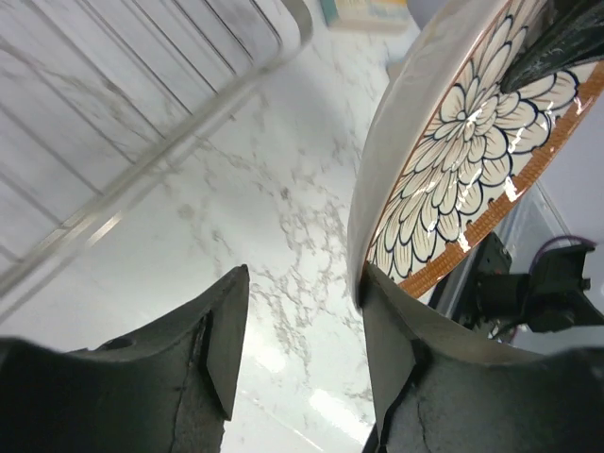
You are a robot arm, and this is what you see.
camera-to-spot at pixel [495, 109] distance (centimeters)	20
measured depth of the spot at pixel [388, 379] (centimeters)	10
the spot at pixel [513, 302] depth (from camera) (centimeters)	44
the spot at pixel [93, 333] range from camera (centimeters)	25
